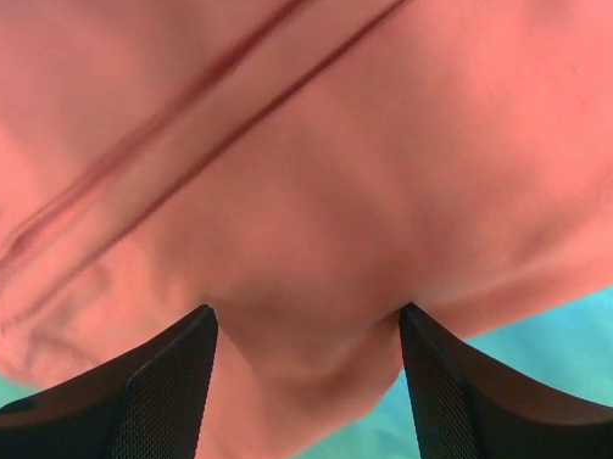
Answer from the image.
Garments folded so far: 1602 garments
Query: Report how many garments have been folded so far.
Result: 1602 garments
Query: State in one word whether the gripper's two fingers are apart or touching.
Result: Apart
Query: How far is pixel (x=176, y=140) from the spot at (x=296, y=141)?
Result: 3.4 centimeters
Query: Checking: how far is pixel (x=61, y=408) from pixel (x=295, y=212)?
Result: 7.8 centimeters
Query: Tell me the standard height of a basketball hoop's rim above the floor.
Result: A standard basketball rim is 10 feet, or about 3.05 metres, above the floor.
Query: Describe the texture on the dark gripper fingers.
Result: The dark fingers have fine parallel ridges along them.
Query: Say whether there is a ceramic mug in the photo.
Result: No, there is no ceramic mug in the photo.
